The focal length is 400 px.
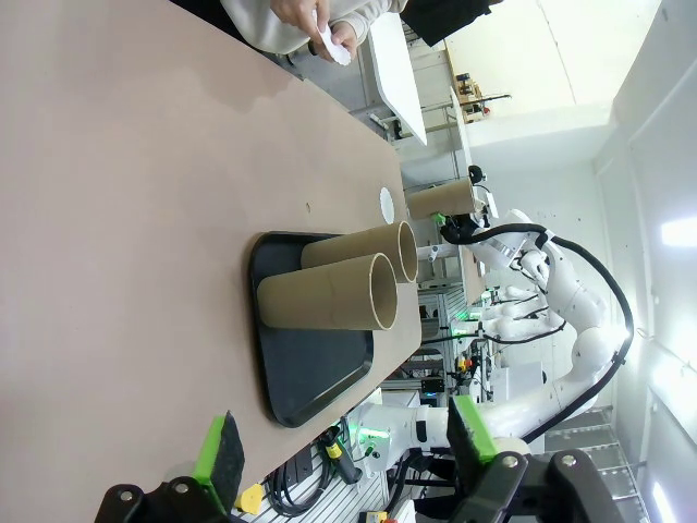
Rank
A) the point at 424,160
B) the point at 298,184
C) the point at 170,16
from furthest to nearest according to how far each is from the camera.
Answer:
the point at 424,160 > the point at 298,184 > the point at 170,16

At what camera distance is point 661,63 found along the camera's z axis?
228.5 cm

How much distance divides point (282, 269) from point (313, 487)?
0.538 metres

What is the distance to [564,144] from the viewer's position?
3972mm

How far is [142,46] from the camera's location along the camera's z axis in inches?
13.09

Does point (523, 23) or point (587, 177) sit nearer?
point (523, 23)

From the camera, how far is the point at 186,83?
0.396 meters

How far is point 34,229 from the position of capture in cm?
23.3

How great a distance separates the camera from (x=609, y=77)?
3.750m

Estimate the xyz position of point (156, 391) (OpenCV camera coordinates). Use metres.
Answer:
(-0.181, 0.118, 0.327)

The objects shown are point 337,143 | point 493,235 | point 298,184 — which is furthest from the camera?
point 493,235

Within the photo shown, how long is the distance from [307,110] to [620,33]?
17.388ft

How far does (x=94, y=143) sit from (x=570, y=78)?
5219 millimetres

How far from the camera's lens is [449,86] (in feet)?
12.793

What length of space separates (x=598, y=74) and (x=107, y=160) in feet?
17.492

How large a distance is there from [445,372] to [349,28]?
2189 millimetres

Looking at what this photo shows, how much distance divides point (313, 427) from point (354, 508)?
1.839 ft

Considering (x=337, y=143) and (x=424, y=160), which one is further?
(x=424, y=160)

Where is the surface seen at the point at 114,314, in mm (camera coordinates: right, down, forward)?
(-203, 42, 299)

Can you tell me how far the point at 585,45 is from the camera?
382.0cm

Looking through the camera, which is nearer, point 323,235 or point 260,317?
point 260,317

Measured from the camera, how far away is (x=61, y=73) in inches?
9.78

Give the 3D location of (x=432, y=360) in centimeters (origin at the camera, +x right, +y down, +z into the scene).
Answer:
(55.7, 63.2, 255.6)
